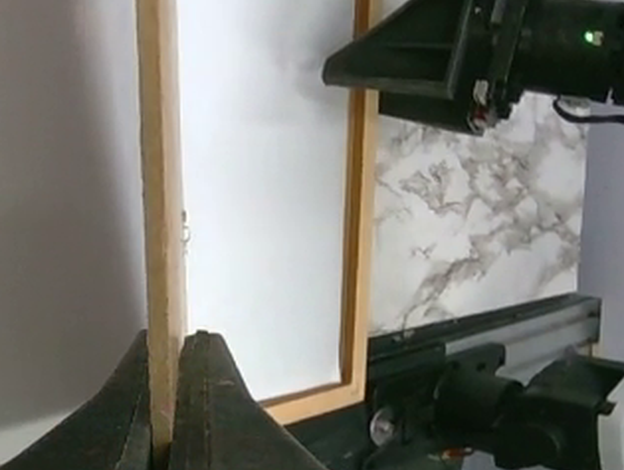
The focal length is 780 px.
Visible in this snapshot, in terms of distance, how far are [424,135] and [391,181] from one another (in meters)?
0.055

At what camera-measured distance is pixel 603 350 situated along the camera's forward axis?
0.895 m

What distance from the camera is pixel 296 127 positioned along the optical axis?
20.01 inches

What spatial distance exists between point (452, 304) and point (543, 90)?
0.253 metres

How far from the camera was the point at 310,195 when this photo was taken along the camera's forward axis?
51.9 centimetres

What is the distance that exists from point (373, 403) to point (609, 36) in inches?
11.86

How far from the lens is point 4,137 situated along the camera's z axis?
35.2 centimetres

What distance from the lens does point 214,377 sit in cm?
11.2

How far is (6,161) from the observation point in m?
0.354

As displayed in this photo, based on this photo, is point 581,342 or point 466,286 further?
point 581,342

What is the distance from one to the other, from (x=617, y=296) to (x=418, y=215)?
0.360 metres

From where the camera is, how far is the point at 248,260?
1.567ft

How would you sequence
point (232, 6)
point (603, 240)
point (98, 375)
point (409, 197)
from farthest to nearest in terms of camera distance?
1. point (603, 240)
2. point (409, 197)
3. point (232, 6)
4. point (98, 375)

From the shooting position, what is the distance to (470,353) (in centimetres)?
70.0

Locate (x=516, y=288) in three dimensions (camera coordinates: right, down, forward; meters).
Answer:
(0.191, 0.051, 0.761)

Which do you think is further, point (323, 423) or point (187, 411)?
point (323, 423)

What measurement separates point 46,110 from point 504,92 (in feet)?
0.833

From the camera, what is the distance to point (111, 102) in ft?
1.301

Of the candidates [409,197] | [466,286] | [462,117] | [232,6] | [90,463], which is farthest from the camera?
[466,286]

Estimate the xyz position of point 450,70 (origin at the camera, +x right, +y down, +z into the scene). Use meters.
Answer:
(0.073, -0.087, 0.427)

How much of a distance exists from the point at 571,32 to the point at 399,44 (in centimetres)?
9.3

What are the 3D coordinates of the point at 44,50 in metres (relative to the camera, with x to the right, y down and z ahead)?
(-0.129, -0.089, 0.365)

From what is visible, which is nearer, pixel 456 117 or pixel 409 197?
pixel 456 117
